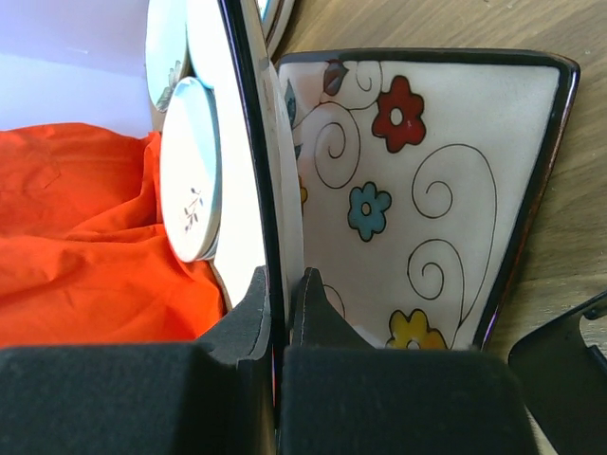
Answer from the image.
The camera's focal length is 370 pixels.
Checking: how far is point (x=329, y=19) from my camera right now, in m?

0.258

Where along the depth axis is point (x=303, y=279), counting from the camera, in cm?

12.7

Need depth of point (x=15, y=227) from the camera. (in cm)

42.9

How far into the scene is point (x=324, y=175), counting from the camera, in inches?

10.1

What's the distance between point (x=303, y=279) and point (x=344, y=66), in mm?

153

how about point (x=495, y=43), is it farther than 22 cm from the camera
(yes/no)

No.

